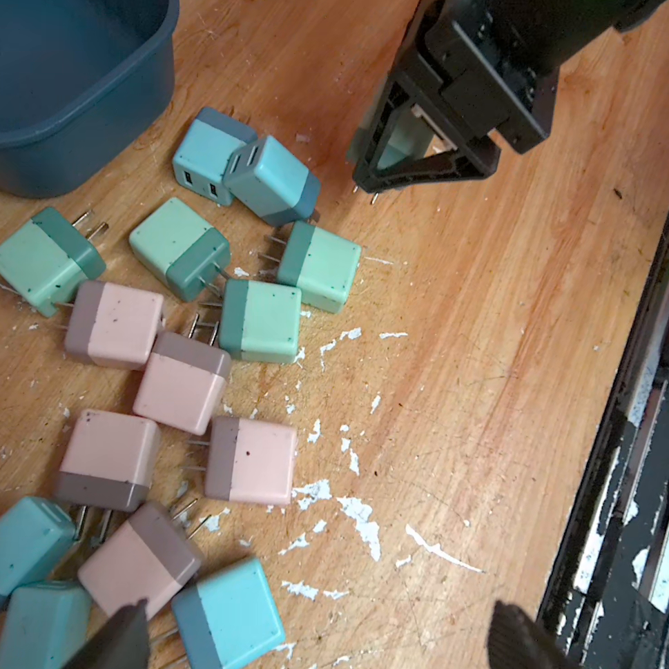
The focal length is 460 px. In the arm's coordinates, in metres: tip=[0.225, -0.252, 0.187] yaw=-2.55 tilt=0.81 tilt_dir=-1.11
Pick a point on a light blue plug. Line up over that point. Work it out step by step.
Light blue plug: at (228, 623)
Spot straight below the gripper: (271, 568)
Offset right in the image ≈ -0.021 m
Offset up in the image ≈ -0.021 m
Image right, in the arm's axes = (cos(yaw), sin(yaw)) = (cos(-2.55), sin(-2.55)) = (-0.830, -0.558)
Image up, in the arm's axes = (-sin(yaw), cos(yaw)) = (0.558, -0.830)
Move = offset right · image right + offset up · image up = -0.021 · (-0.830, -0.558) + (-0.021) · (0.558, -0.830) = (0.006, 0.029) m
New position = tip + move = (0.225, -0.252) + (0.006, 0.029) = (0.231, -0.223) m
Length of the move = √(0.006² + 0.029²) = 0.030 m
Lined up already (within 0.02 m)? 0.030 ≥ 0.02, so no
